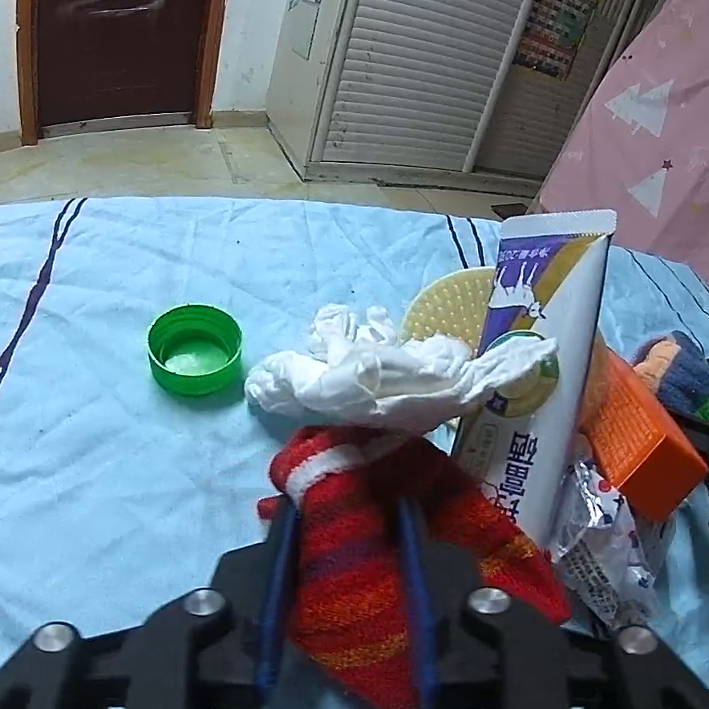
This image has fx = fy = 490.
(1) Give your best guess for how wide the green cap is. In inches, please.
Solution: 1.3
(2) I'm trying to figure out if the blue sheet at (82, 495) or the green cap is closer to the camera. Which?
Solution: blue sheet
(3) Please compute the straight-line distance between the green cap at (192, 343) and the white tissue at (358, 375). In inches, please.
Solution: 3.5
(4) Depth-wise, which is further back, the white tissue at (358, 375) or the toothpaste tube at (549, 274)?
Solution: toothpaste tube
